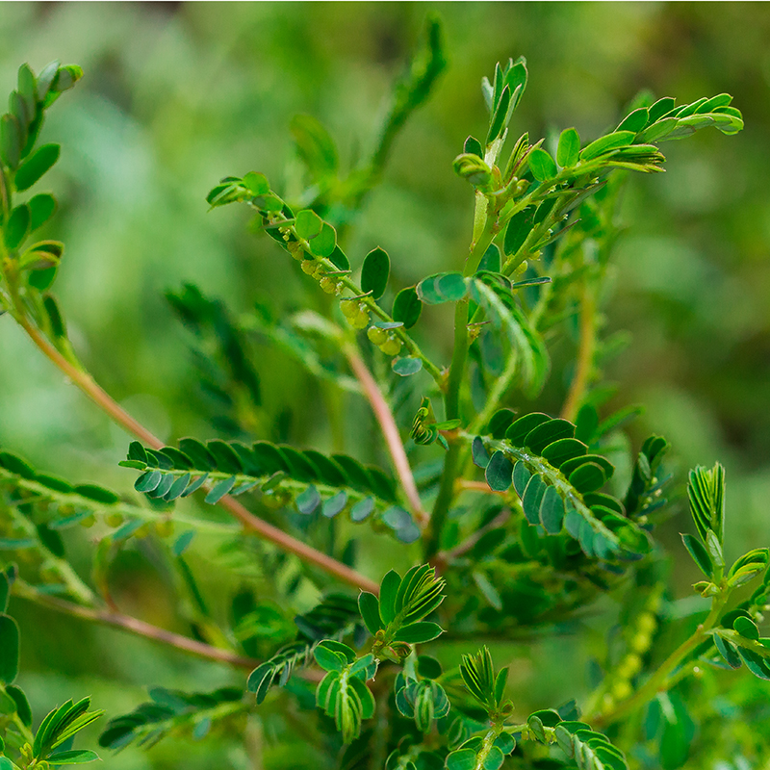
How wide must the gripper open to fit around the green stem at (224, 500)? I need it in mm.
2 millimetres
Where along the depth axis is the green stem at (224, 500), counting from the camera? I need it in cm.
17.5 centimetres
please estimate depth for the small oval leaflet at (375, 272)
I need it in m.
0.161 metres
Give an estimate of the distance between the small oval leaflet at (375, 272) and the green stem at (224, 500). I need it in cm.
4.6 centimetres
